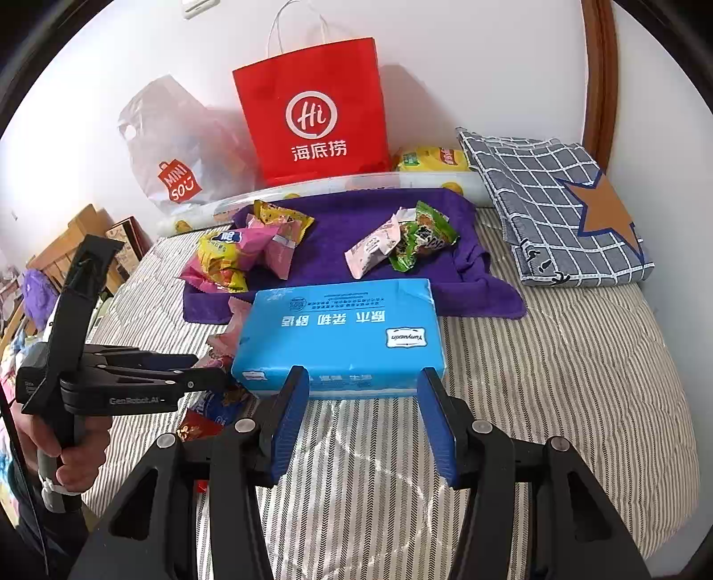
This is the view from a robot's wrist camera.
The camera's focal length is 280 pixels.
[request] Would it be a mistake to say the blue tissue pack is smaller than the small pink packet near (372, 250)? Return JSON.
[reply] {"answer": "yes"}
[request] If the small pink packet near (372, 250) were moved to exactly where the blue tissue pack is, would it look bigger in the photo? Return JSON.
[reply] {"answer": "yes"}
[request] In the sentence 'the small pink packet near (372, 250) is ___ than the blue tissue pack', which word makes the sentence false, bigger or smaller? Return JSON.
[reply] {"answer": "bigger"}
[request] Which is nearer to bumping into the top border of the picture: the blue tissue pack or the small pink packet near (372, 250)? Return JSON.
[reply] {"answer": "the small pink packet"}
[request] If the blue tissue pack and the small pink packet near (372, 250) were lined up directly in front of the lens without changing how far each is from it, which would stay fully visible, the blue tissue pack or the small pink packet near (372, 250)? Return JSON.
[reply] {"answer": "the blue tissue pack"}
